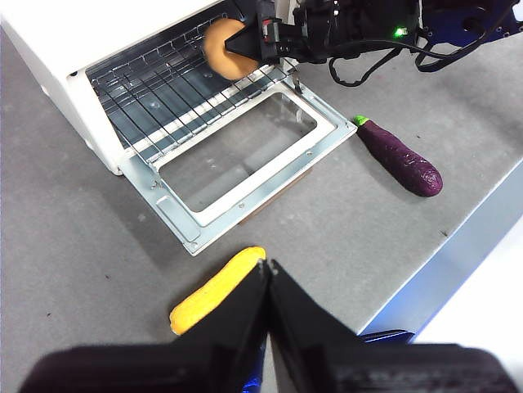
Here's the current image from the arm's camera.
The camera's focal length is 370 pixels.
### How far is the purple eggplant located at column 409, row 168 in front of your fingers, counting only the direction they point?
0.385 m

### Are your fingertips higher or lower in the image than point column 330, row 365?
higher

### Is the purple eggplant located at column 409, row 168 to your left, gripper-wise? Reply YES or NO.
NO

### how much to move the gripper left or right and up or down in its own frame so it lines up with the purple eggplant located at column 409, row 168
0.193 m right and 0.070 m down

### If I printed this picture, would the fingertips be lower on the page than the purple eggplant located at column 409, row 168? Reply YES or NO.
YES

